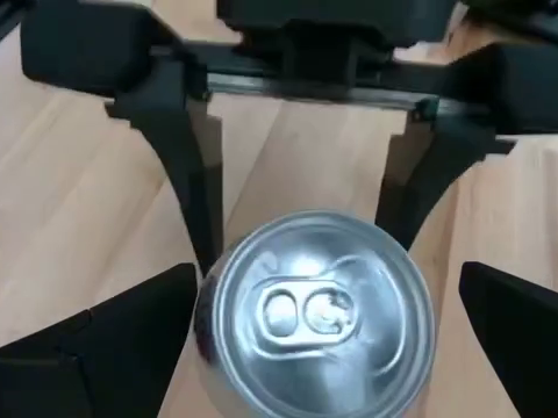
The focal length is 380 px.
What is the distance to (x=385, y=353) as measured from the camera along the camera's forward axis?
0.283 ft

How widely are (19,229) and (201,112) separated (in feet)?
0.468

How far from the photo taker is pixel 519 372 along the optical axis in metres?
0.081

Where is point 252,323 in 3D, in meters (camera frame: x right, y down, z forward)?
(-0.006, 0.026, 0.087)

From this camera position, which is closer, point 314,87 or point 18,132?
point 314,87

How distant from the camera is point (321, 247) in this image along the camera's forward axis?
9.5 centimetres

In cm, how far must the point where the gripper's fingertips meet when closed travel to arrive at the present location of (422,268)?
14.2

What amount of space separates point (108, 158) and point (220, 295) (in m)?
0.183

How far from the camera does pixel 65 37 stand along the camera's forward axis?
0.383 feet

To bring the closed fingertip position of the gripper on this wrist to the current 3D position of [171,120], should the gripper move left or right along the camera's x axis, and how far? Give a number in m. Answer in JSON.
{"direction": "left", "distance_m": 0.051}

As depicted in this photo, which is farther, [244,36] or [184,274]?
[244,36]

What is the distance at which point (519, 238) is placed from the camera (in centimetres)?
24.6

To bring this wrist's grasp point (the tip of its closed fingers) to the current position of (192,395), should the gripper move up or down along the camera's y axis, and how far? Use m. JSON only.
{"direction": "down", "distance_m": 0.073}

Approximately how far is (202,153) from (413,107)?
0.262 feet

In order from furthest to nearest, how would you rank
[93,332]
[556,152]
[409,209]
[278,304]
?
[556,152] > [409,209] > [278,304] > [93,332]

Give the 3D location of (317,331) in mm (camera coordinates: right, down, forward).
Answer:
(9, 28, 86)

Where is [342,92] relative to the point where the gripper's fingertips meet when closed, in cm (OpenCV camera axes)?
(0.7, -6.2, 2.8)

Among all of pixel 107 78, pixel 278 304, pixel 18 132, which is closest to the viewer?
pixel 278 304

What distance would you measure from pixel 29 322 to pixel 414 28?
0.215 m

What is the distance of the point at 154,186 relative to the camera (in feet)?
0.768

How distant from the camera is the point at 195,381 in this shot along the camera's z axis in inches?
7.48

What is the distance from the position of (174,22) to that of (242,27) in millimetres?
210

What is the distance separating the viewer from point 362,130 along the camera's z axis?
0.887ft

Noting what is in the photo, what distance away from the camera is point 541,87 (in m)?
0.112

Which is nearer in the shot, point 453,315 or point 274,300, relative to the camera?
point 274,300

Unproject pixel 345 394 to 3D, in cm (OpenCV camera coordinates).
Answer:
(1.5, 4.1, 8.3)

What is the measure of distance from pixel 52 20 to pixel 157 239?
0.127m
